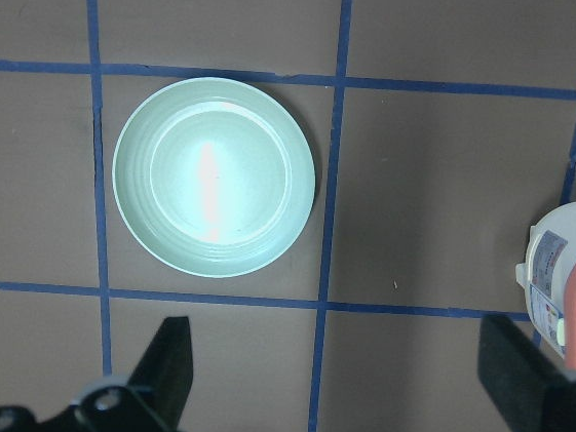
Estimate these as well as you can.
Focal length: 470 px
Input: Estimate the camera's range to the point at <201, 281>.
Output: About 51.1 cm.
Input: Check: the point at <15, 298> nearer than 40 cm to camera? Return a boolean.
Output: False
Input: Let me check the distance from the point at <128, 249> to the point at <15, 298>.
Output: About 13.9 cm.
Input: Say the depth of the point at <322, 192>.
Output: About 48.9 cm.
Input: Tell me how far it is between the point at <263, 249> and the point at <398, 206>.
Output: About 14.7 cm.
Input: From the camera, how far is the point at <263, 249>?
Output: About 49.6 cm.
Input: How much distance separates the camera from the point at <155, 103>?
Output: About 46.8 cm.
